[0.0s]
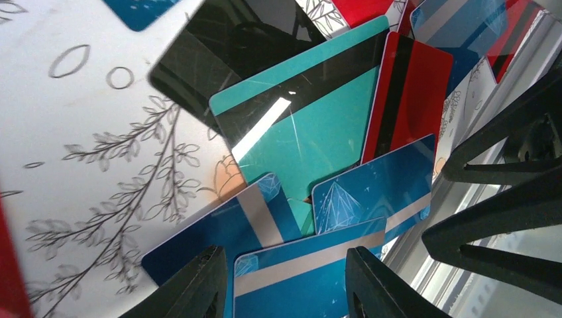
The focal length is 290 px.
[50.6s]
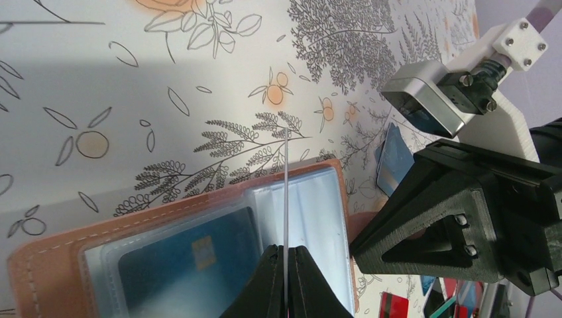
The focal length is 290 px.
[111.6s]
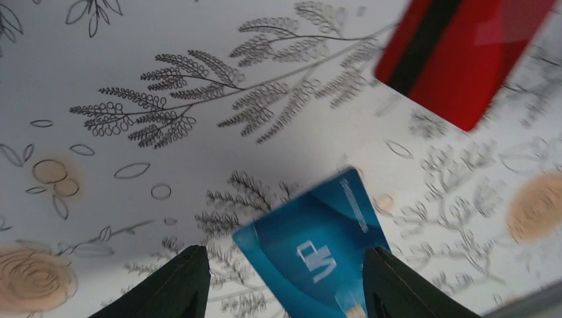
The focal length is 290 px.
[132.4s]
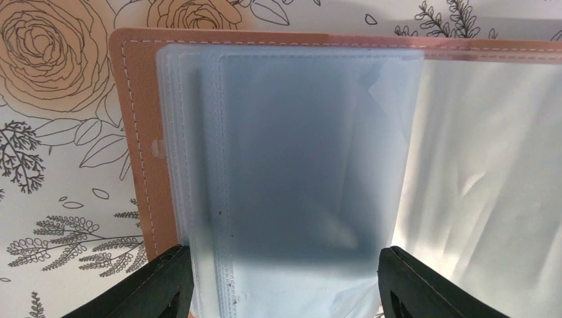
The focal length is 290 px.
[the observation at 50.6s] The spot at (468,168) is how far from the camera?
161 mm
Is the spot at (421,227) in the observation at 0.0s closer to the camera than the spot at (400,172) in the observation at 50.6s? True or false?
true
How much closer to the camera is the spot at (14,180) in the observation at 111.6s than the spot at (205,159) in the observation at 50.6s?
37 mm
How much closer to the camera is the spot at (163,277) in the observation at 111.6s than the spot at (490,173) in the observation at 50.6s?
82 mm
